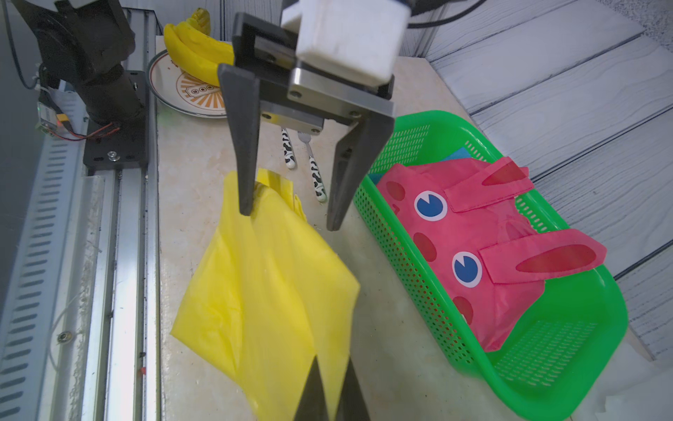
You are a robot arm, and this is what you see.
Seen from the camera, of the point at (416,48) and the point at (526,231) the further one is the point at (416,48).
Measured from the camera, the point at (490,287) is 330 mm away.
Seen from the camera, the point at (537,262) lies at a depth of 329 mm.
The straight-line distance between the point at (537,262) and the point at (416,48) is 643 mm.
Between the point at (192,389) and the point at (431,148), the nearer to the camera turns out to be the point at (192,389).
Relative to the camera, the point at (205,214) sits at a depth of 327 mm.
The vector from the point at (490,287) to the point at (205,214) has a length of 409 mm.
